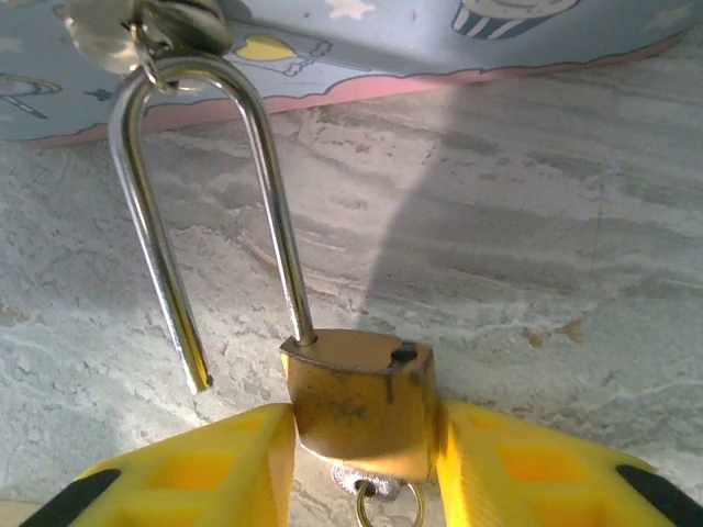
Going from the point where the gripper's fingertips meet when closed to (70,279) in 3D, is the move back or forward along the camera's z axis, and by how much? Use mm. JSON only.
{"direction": "forward", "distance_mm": 27}

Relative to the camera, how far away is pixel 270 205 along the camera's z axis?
7.4 centimetres

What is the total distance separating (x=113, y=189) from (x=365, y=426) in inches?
3.55

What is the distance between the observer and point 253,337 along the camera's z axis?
0.10 m

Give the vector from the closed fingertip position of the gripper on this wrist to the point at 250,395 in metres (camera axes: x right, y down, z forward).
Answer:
(-0.027, -0.003, 0.013)

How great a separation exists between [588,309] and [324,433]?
58 mm

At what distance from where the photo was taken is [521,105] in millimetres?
87

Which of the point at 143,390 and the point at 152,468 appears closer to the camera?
the point at 152,468

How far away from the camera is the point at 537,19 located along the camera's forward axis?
0.06 m

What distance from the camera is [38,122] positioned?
0.10 m

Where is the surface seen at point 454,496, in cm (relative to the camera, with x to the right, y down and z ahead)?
(1.8, 4.3, 7.9)

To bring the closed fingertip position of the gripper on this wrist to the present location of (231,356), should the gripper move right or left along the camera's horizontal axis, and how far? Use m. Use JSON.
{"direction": "left", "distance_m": 0.033}

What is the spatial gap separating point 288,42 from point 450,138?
0.04m

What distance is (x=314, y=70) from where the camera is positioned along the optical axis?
0.08 m

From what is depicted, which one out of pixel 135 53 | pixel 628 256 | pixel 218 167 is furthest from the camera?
pixel 218 167

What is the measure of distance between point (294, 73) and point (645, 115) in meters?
0.07

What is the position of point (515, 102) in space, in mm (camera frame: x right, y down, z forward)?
(32, -33, 87)

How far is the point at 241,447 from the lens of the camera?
7.0cm

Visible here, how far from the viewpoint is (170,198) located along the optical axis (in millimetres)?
110

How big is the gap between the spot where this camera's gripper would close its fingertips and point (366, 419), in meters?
0.01

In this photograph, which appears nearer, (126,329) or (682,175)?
(682,175)

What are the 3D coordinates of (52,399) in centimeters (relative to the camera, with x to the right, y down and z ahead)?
(-8.9, 3.9, 12.4)

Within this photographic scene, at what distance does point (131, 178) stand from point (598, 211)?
83 millimetres

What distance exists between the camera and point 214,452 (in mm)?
70

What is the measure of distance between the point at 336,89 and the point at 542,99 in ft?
0.14

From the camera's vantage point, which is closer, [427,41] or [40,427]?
[427,41]

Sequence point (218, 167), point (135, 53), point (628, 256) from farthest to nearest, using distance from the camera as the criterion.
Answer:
1. point (218, 167)
2. point (628, 256)
3. point (135, 53)
